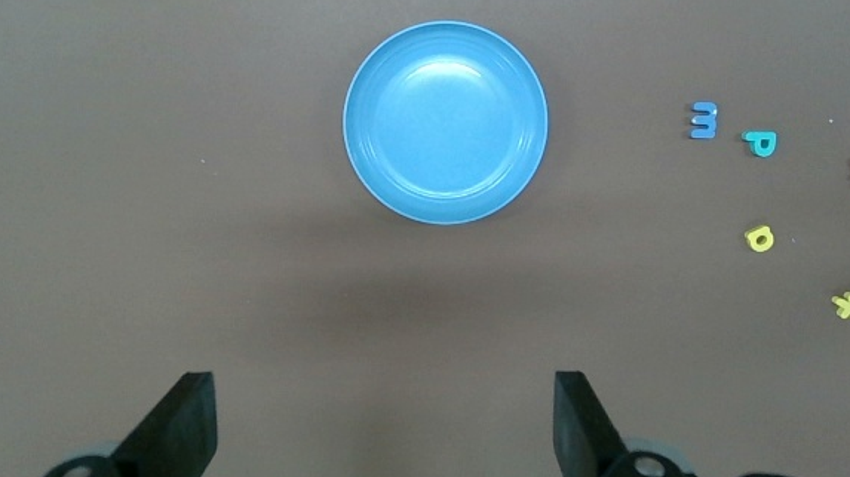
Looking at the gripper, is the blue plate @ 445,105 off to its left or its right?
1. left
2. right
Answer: 2
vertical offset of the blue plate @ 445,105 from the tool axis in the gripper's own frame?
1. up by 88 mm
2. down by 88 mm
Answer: 1
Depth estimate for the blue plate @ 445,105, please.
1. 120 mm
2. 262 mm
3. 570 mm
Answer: 3
